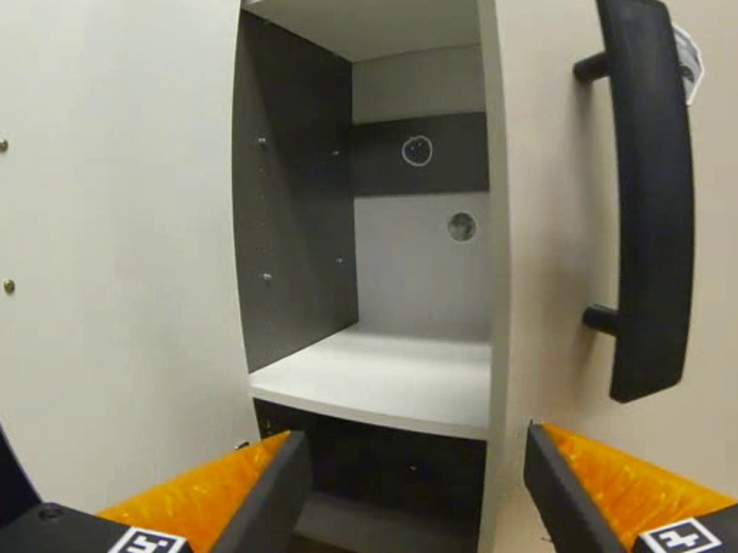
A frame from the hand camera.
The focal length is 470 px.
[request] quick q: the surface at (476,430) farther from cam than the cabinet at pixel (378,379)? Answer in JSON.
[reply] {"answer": false}
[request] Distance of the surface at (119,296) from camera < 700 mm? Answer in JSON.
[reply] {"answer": true}
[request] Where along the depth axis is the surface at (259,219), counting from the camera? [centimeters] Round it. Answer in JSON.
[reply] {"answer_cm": 45}
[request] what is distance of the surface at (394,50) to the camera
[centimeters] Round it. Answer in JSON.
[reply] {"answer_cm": 52}
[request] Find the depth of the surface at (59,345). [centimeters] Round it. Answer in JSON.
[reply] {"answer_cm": 25}
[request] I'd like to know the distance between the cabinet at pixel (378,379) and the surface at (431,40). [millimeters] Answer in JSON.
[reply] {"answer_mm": 447}
